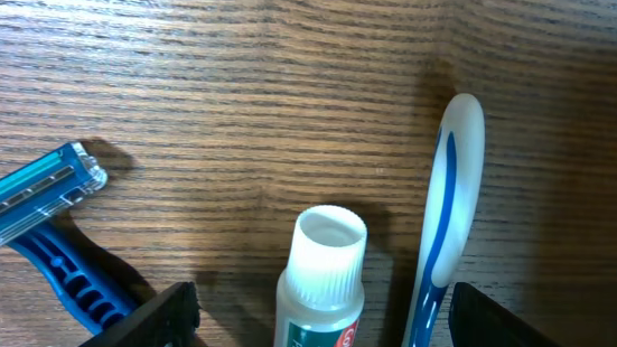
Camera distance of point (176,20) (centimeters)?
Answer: 7.3
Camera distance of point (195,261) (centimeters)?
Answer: 10.0
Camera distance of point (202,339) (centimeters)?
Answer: 11.4
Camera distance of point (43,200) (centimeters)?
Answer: 7.4
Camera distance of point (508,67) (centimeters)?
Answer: 8.0
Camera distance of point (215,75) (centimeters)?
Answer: 7.8
